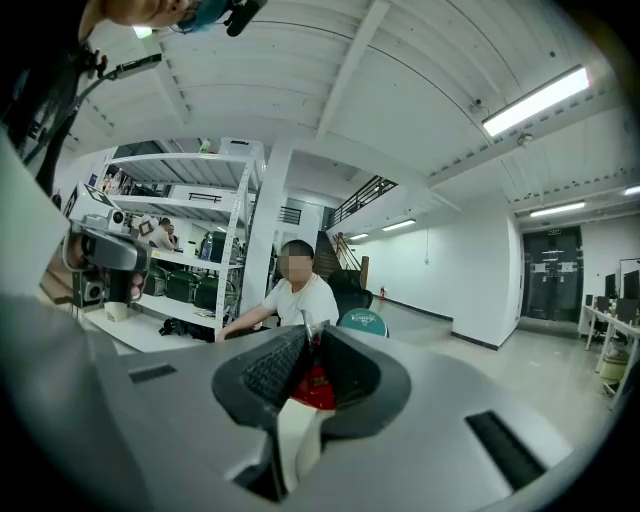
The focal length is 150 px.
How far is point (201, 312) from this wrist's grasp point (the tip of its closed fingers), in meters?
1.27

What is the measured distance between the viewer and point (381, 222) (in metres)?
4.63

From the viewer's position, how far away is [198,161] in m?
1.01

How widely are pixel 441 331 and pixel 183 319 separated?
383.6 centimetres

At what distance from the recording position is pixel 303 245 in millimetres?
902

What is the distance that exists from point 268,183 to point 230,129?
105.6 cm

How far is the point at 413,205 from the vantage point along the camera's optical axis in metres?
3.09

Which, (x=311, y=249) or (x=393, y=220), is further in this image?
(x=393, y=220)

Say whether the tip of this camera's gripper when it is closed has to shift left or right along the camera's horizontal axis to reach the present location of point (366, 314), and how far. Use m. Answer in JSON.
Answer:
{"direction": "right", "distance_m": 0.090}

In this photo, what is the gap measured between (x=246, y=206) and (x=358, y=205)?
4957 millimetres

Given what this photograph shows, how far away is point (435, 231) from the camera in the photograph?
3.18 meters

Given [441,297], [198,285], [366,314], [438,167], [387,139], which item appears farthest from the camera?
[441,297]

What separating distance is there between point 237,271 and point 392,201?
11.334 feet

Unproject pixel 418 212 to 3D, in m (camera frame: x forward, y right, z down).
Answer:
(3.574, 2.713, -1.105)

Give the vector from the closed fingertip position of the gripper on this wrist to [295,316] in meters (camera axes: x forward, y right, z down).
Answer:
(0.739, -0.126, 0.320)

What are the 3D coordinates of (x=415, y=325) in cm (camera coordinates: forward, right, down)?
(244.1, 186.6, 138.5)

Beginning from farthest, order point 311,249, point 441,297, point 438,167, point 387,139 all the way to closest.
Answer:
1. point 441,297
2. point 438,167
3. point 387,139
4. point 311,249

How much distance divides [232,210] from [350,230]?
192.46 inches

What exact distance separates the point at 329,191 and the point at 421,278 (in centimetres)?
533.5

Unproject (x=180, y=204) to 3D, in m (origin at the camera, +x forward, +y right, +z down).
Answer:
(0.911, -1.079, -0.384)

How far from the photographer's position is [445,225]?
2.90 metres

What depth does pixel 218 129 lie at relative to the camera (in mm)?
1459

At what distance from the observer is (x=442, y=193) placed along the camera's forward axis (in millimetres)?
2295

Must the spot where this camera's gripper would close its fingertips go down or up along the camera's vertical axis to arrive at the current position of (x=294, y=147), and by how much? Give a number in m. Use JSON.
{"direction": "up", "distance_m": 1.454}

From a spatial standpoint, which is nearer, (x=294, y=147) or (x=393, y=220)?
(x=294, y=147)

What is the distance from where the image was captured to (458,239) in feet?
8.43

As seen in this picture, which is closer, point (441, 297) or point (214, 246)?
point (214, 246)
